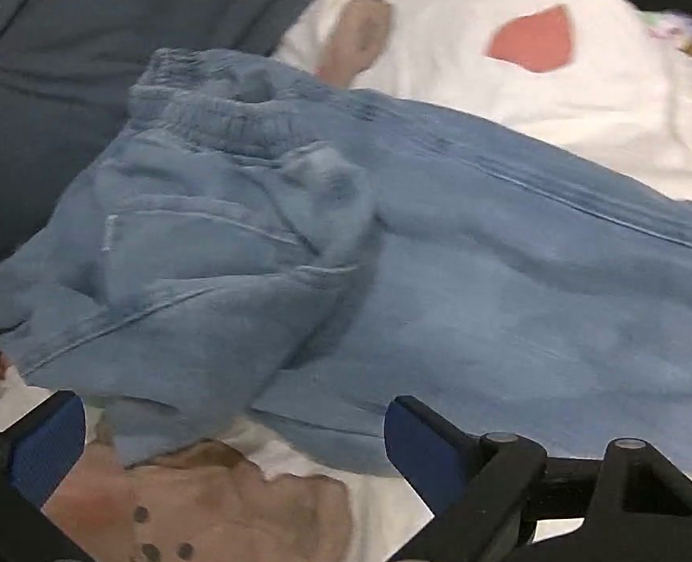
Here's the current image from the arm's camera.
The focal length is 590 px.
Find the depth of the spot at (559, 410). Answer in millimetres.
283
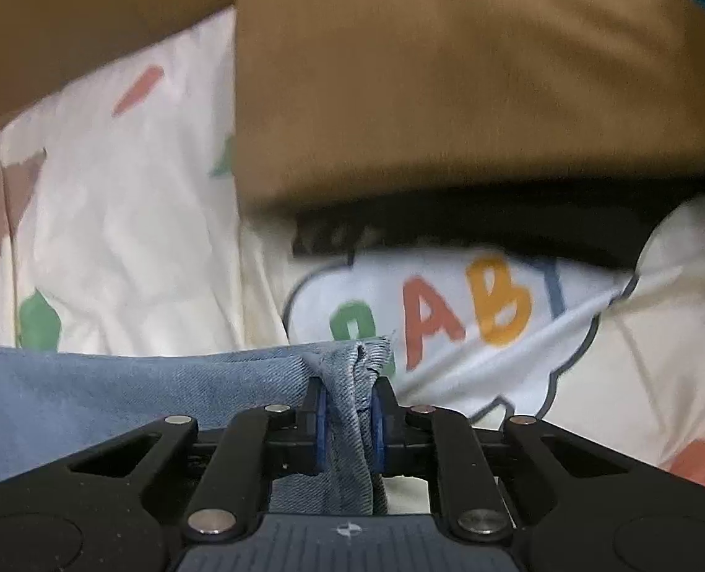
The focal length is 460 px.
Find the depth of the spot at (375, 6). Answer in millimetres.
203
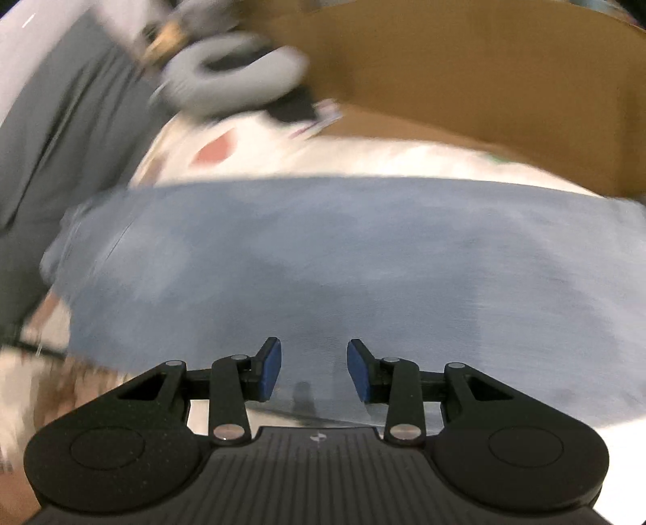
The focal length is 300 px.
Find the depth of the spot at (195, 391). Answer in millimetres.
80
